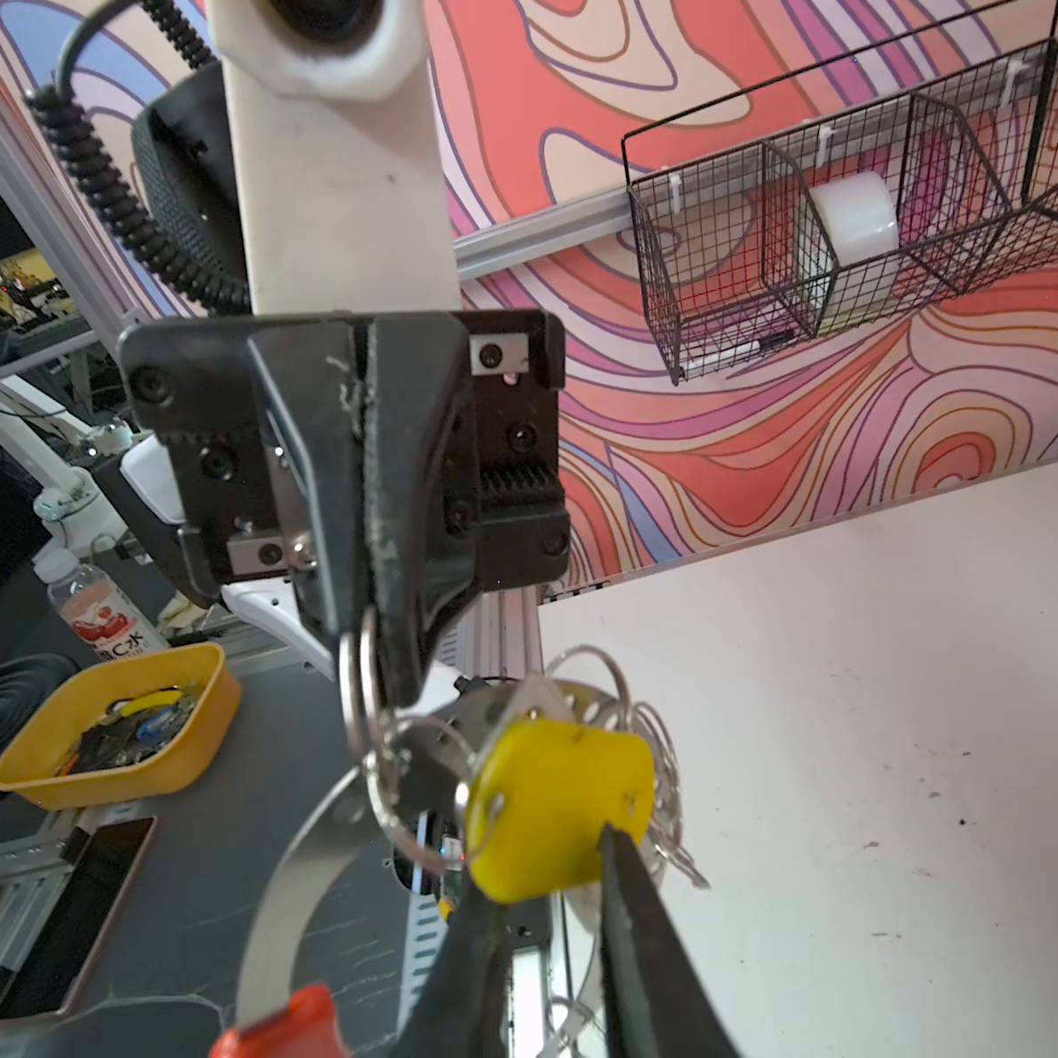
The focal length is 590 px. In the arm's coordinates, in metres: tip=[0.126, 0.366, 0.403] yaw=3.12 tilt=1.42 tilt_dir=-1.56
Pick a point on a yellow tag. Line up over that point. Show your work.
Yellow tag: pixel (558, 805)
Spot straight below the gripper: (538, 867)
Gap right in the image ~ 0.007 m
Gap up in the image ~ 0.001 m
Image right, in the arm's axes = (cos(yaw), sin(yaw)) = (cos(3.12), sin(3.12)) = (-1.000, 0.022)
Image up, in the arm's axes = (-sin(yaw), cos(yaw)) = (-0.022, -1.000)
Move = gap right * image right + gap up * image up = 0.007 * (-1.000, 0.022) + 0.001 * (-0.022, -1.000) = (-0.007, -0.001) m
Goal = tip + move = (0.126, 0.366) + (-0.007, -0.001) = (0.119, 0.365) m
Distance to move = sqrt((-0.007)**2 + (-0.001)**2) = 0.007 m
Lined up to begin with (within 0.02 m)? 0.007 < 0.02, so yes
